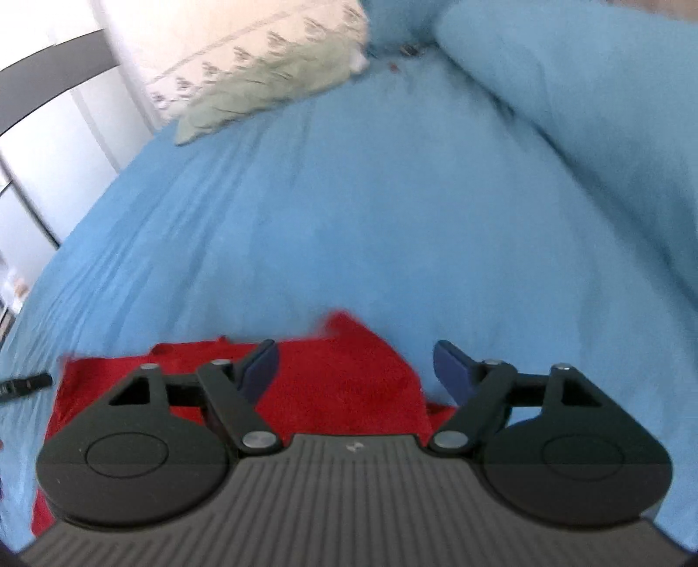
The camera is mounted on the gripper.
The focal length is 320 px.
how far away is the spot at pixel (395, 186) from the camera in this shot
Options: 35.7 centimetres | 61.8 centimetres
35.7 centimetres
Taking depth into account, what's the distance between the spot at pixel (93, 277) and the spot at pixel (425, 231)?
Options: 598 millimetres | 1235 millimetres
598 millimetres
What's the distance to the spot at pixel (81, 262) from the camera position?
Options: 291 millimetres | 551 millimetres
551 millimetres
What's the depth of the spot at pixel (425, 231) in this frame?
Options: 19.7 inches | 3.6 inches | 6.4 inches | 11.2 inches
11.2 inches
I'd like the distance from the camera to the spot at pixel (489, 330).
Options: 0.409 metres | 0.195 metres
0.195 metres
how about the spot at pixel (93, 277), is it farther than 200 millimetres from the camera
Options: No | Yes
Yes
